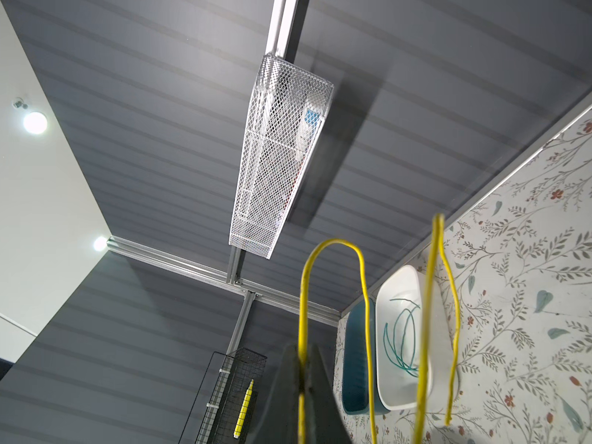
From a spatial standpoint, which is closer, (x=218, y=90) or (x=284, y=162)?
(x=284, y=162)

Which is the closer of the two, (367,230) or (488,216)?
(488,216)

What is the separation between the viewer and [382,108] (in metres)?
0.436

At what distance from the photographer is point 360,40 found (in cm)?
37.2

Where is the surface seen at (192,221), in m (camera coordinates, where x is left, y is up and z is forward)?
(0.324, 0.004, 0.796)

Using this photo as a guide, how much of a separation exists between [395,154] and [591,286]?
12.77 inches

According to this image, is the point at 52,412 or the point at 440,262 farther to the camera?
the point at 52,412

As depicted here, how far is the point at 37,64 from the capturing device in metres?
0.511

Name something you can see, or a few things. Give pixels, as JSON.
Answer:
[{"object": "yellow cable", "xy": [303, 307]}]

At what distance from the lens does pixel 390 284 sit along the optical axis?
593mm

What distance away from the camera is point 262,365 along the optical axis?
0.874 meters

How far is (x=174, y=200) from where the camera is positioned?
0.740m

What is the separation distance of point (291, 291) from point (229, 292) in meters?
0.244

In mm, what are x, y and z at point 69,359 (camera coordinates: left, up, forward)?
(665, -378, 761)

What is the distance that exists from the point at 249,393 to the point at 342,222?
512 millimetres

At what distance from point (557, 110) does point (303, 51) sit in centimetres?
41.6

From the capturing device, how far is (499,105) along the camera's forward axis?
393 millimetres

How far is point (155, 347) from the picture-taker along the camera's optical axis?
83.6cm
